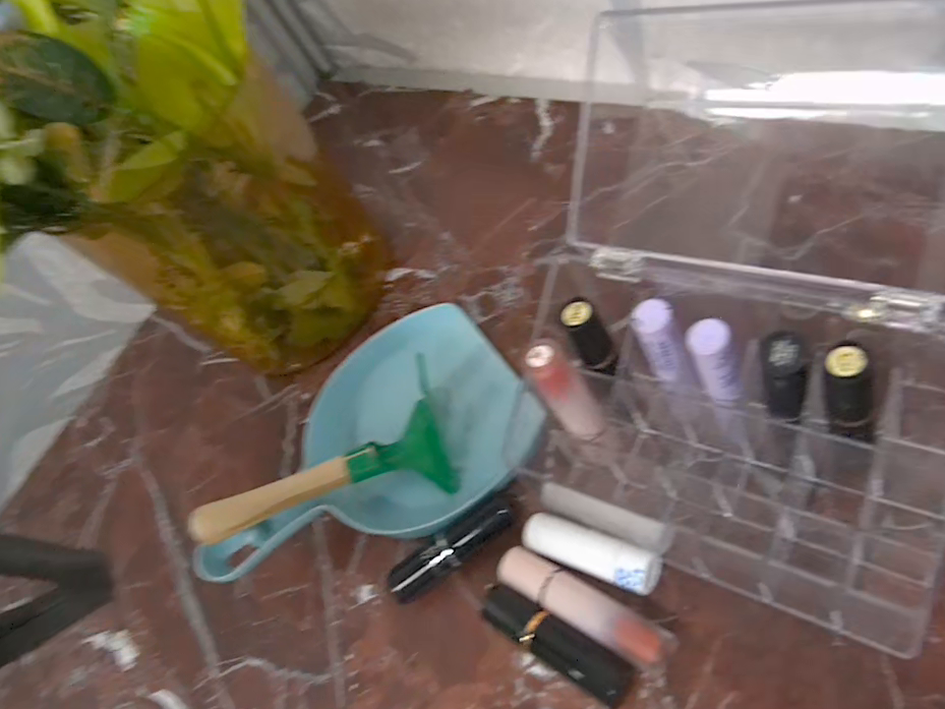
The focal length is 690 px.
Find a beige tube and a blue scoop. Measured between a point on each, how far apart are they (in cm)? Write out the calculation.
Beige tube: pixel (580, 604), depth ≈ 32.4 cm
Blue scoop: pixel (362, 405), depth ≈ 45.9 cm
Gap across the image ≈ 16.2 cm
Depth gap = 45.9 - 32.4 = 13.5 cm
Distance = sqrt(gap across the image^2 + depth gap^2) = sqrt(16.2^2 + 13.5^2) = 21.1 cm
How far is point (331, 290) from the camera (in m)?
0.486
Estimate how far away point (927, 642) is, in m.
0.280
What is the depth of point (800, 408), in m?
0.291
